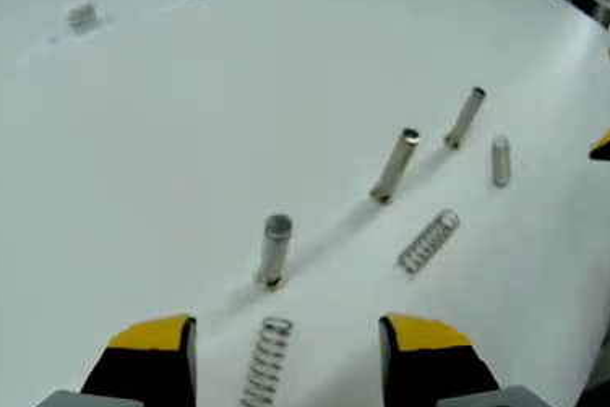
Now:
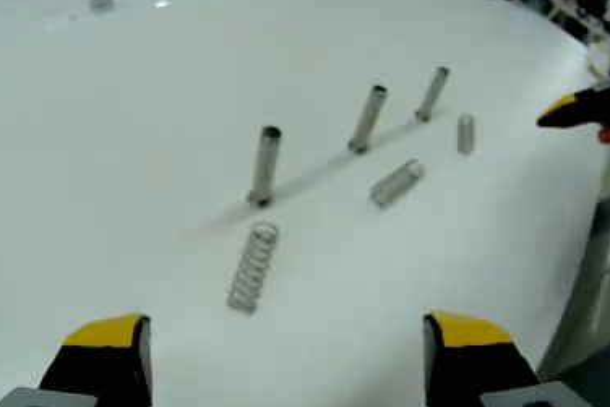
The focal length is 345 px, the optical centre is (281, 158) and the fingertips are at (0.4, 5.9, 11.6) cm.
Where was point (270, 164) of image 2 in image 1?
[278, 259]
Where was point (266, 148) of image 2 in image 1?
[273, 246]
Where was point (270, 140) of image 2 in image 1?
[277, 236]
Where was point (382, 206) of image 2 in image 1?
[412, 274]
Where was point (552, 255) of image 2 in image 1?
[591, 301]
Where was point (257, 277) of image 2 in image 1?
[271, 375]
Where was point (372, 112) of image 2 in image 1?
[400, 162]
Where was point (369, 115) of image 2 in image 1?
[396, 165]
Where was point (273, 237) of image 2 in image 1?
[287, 329]
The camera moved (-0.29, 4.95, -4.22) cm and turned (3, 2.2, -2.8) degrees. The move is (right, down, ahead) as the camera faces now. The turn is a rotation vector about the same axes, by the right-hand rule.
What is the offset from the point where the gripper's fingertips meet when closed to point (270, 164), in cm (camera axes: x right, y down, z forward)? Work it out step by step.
Same point in image 1: (278, 259)
Lens distortion: small
Corrected for the turn = (278, 259) rotated by (-3, -2.2, 2.8) degrees = (259, 278)
Disparity in y = 278 - 164 = 114 px
Pixels from centre = 278 - 158 = 120 px
Depth = (focal length * move down - pixels from centre * move ahead) / disparity = (345 * 4.95 - 120 * (-4.22)) / 114 = (1707.75 - (-506.4)) / 114 = 2214.15 / 114 = 19.4 cm
Right of the camera = (x - centre x) * depth / focal length = (270 - 281) * 19.4 / 345 = -0.6 cm
Down from the camera = (y - centre y) * depth / focal length = (164 - 158) * 19.4 / 345 = 0.3 cm
From the fingertips = (right, down, depth) - fingertips = (-0.6, 0.3, 19.4) - (0.4, 5.9, 11.6) = (-1.0, -5.6, 7.8) cm
Would the fingertips close on that exact spot? no
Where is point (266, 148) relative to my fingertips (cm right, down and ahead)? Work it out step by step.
Same point in image 1: (273, 246)
Lens distortion: small
Corrected for the turn = (273, 246) rotated by (-3, -2.2, 2.8) degrees = (255, 265)
Disparity in y = 265 - 148 = 117 px
Pixels from centre = 265 - 158 = 107 px
Depth = (focal length * move down - pixels from centre * move ahead) / disparity = (345 * 4.95 - 107 * (-4.22)) / 117 = (1707.75 - (-451.54)) / 117 = 2159.29 / 117 = 18.5 cm
Right of the camera = (x - centre x) * depth / focal length = (266 - 281) * 18.5 / 345 = -0.8 cm
Down from the camera = (y - centre y) * depth / focal length = (148 - 158) * 18.5 / 345 = -0.5 cm
From the fingertips = (right, down, depth) - fingertips = (-0.8, -0.5, 18.5) - (0.4, 5.9, 11.6) = (-1.2, -6.4, 6.9) cm
Would the fingertips close on that exact spot? no
